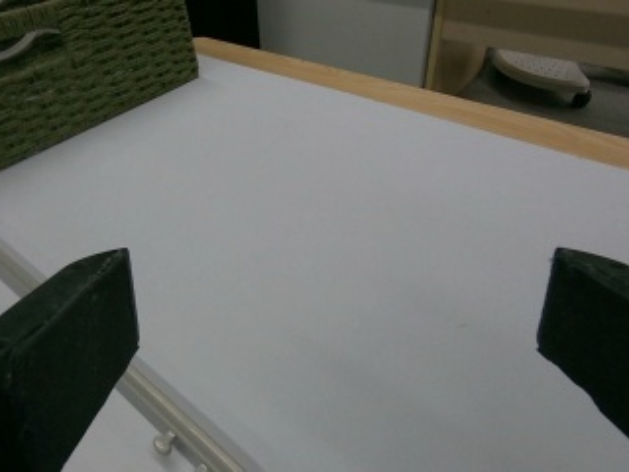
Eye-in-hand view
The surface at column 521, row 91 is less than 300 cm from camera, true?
Yes
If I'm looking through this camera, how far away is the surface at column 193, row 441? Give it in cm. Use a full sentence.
The depth of the surface at column 193, row 441 is 20.3 cm.
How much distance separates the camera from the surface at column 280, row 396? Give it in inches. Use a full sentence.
In camera coordinates, the surface at column 280, row 396 has a depth of 8.7 in.
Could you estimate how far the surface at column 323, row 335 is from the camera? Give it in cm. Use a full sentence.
Looking through the camera, the surface at column 323, row 335 is about 24.8 cm away.
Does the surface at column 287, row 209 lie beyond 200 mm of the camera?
Yes
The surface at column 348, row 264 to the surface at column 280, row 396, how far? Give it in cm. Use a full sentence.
A string stretched from the surface at column 348, row 264 to the surface at column 280, row 396 would measure 10.1 cm.
